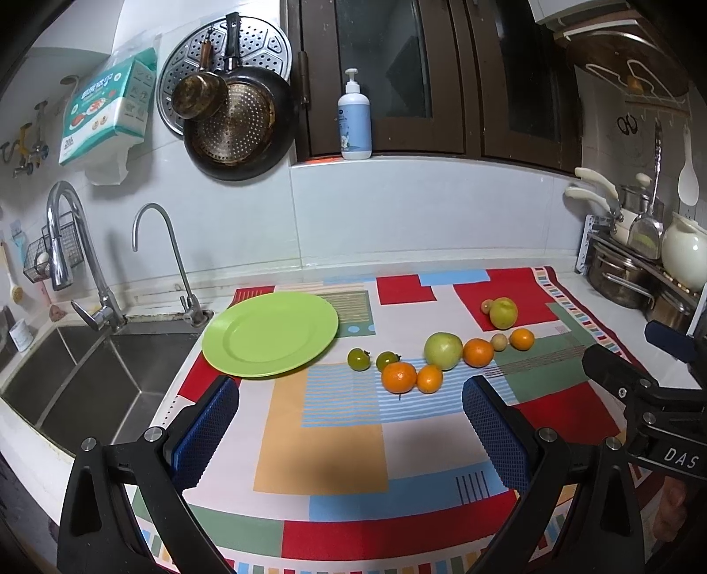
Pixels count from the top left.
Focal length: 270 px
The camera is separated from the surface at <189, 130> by thirty-six centimetres.
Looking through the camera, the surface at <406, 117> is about forty-seven centimetres away.
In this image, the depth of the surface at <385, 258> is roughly fifty-five centimetres.
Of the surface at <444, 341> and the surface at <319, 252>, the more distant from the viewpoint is the surface at <319, 252>.
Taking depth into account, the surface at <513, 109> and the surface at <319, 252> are fifty-nine centimetres apart.
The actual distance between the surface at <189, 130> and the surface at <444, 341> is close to fifty-five centimetres.
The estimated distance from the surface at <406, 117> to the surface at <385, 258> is thirty-one centimetres.
